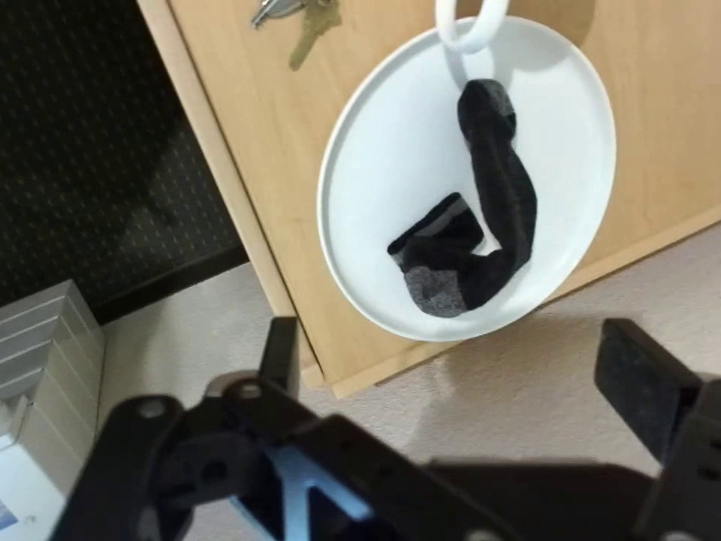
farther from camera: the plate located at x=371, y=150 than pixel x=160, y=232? no
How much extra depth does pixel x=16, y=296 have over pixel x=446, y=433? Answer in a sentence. That's about 49.1 centimeters.
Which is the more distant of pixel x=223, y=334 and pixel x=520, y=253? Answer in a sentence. Pixel x=223, y=334 is more distant.
